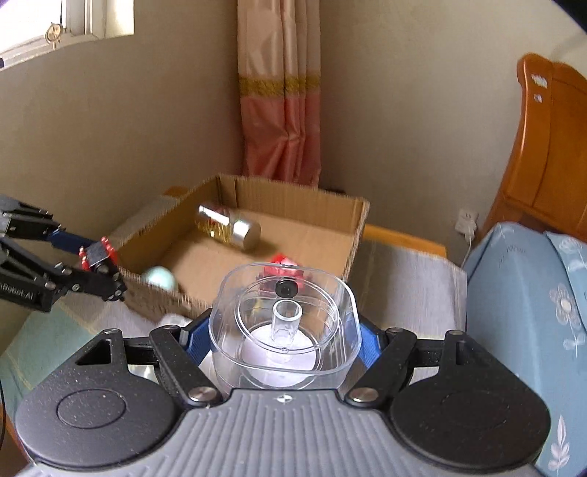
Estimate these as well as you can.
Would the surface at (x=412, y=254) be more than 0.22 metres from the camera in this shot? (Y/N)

Y

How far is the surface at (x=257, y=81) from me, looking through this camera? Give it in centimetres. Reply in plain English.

The camera is separated from the surface at (x=257, y=81) by 63.9 centimetres.

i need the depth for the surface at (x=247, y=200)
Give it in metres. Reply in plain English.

Looking through the camera, the surface at (x=247, y=200) is about 0.445 metres away.

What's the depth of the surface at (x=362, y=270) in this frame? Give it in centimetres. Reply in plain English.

From the viewpoint of this photo, the surface at (x=362, y=270) is 37.1 centimetres away.

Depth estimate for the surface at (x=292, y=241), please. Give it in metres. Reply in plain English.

The surface at (x=292, y=241) is at a depth of 0.401 metres.

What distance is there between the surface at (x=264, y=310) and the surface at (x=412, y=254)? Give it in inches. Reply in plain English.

From the surface at (x=264, y=310) to the surface at (x=412, y=254) it is 13.3 inches.

